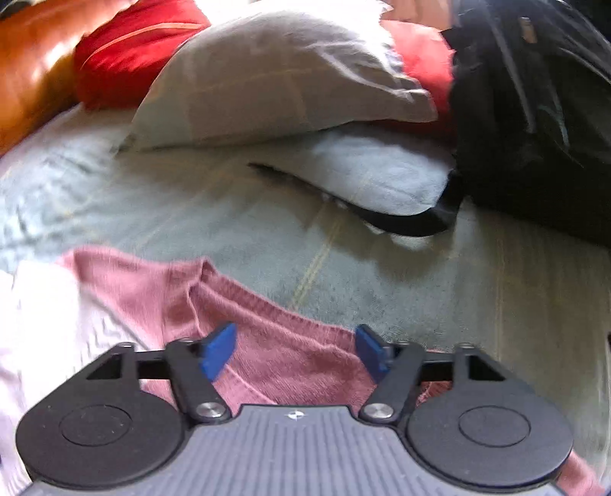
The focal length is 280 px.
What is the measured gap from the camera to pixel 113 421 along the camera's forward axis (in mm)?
48

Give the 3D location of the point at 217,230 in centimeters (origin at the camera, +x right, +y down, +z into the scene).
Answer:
(-6.9, -2.9, 24.6)

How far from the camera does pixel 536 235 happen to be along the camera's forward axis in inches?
9.02

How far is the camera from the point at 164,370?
8.2cm

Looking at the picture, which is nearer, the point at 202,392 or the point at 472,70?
the point at 202,392

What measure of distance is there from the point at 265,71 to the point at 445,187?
24.8 centimetres

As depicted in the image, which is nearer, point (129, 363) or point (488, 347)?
point (129, 363)

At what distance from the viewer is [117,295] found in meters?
0.19

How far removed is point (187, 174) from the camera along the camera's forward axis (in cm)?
31.0

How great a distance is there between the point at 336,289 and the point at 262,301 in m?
0.05

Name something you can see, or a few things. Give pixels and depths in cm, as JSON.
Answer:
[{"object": "pink collar rib", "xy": [290, 328], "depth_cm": 17.6}, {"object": "loose strap", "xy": [382, 218], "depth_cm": 23.7}]

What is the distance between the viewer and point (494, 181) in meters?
0.21

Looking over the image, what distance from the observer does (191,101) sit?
1.055 ft

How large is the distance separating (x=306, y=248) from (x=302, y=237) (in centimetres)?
1.3

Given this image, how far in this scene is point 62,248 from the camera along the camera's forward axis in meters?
0.24

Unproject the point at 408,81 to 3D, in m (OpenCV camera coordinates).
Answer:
(0.131, -0.209, 0.260)

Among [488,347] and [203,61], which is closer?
[488,347]

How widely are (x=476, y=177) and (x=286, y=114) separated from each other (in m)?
0.22
